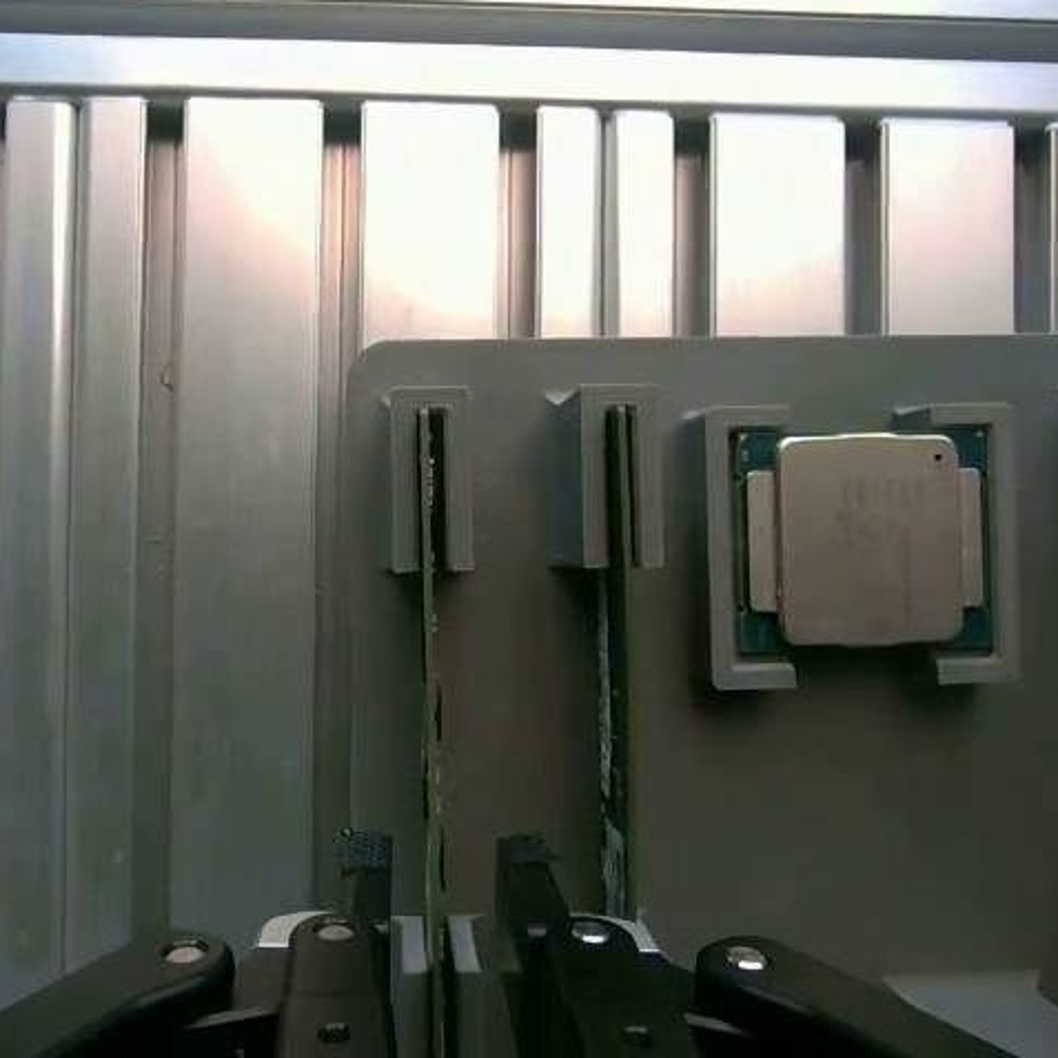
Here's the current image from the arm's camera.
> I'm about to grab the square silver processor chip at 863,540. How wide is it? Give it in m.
0.038 m
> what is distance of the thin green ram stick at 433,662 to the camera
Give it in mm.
174 mm
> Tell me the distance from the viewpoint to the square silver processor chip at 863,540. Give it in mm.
176 mm
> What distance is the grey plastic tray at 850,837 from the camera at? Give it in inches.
7.4 in
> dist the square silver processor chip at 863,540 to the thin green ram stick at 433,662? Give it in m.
0.090 m
